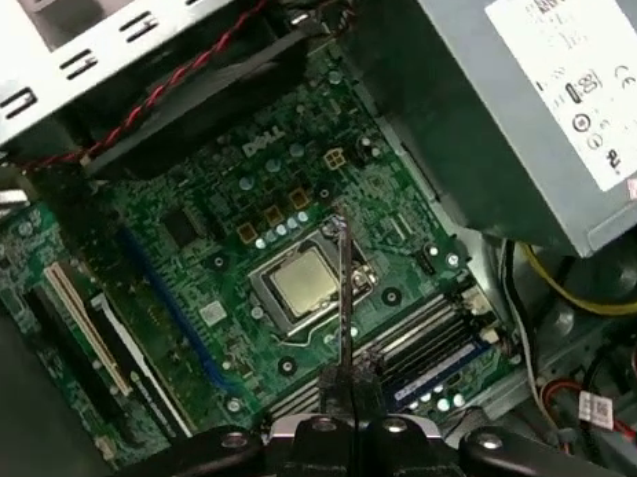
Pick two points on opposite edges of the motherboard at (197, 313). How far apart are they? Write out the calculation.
Actual size ≈ 24.6 cm
Opposite edges: (52, 377), (432, 211)
Apparent size = √((432 - 52)² + (377 - 211)²) = 415 px
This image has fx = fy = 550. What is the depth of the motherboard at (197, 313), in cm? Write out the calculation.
Depth = focal length · actual size / apparent size = 550 · 24.6 / 415 = 32.6 cm
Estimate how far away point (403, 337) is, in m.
0.326
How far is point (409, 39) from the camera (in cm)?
22.0
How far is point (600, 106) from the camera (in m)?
0.193
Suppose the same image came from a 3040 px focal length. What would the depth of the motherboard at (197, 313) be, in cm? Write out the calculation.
Depth = focal length · actual size / apparent size = 3040 · 24.6 / 415 = 180.2 cm
